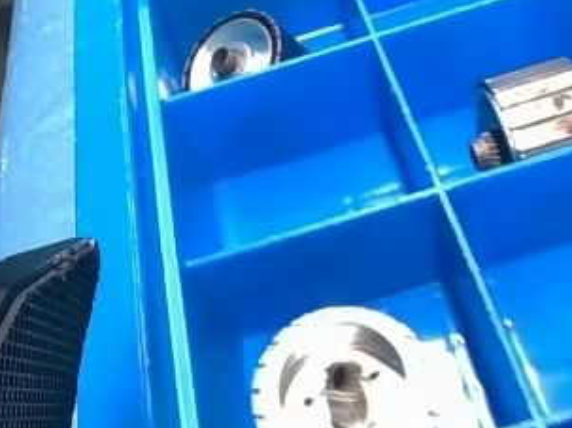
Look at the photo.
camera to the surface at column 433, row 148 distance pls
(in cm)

20.0 centimetres

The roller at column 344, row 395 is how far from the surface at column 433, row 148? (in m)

0.074 metres

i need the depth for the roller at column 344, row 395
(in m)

0.158 metres

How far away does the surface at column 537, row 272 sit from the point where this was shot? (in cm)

17.9 centimetres

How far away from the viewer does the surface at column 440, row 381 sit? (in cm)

16.5 centimetres

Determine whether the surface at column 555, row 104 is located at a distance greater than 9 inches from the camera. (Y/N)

N

